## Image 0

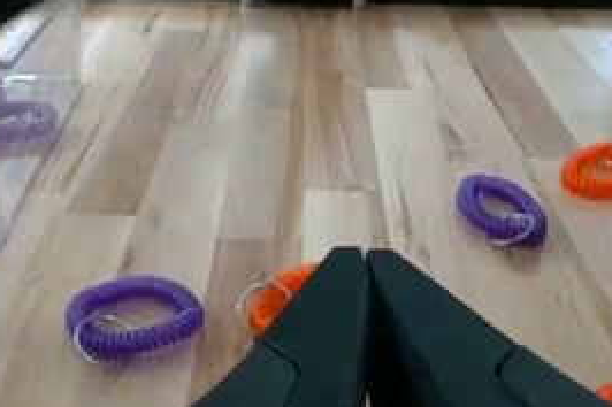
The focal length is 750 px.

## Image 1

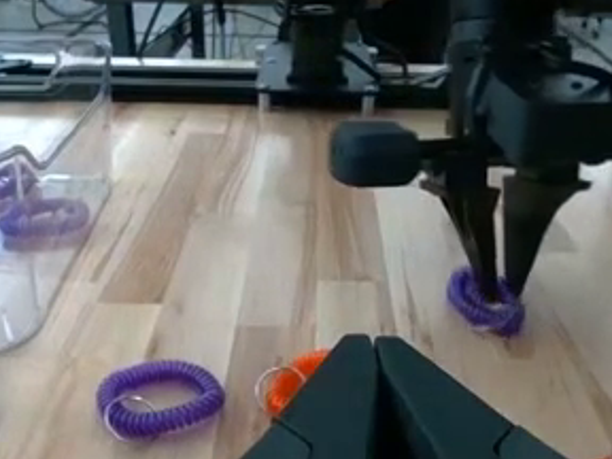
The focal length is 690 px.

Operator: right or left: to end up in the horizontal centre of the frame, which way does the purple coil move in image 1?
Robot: Left
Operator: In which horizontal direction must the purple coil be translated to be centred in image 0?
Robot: Right
